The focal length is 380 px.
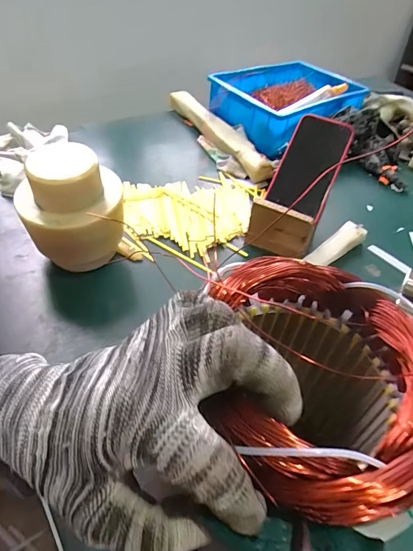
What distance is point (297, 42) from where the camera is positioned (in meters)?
1.57

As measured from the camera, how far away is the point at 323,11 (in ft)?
4.76

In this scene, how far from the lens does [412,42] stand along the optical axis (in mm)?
1507

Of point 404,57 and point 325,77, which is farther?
point 404,57

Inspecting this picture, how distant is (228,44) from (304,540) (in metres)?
1.70

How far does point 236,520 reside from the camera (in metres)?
0.15

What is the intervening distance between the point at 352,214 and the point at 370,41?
4.468 feet

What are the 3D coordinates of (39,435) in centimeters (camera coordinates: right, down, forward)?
(-7.2, 6.9, 16.3)

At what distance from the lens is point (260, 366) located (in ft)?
0.48

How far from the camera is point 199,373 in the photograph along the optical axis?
0.487 ft

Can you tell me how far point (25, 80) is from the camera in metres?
1.27

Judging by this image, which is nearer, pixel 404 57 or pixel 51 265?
pixel 51 265

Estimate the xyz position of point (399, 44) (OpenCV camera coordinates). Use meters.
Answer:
(0.785, -0.942, 1.548)

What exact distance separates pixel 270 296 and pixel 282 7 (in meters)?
1.58

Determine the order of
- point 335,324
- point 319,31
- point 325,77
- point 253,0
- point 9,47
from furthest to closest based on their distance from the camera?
point 319,31
point 253,0
point 9,47
point 325,77
point 335,324

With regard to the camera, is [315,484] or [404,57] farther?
[404,57]

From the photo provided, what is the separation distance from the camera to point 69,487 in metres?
0.15

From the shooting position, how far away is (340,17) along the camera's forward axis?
1484 mm

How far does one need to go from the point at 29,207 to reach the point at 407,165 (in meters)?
0.67

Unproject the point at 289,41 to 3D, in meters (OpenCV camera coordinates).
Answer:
(0.340, -0.963, 1.563)

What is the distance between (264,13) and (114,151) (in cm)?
107.6

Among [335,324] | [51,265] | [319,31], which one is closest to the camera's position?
[335,324]

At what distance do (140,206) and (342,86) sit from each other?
0.48 meters
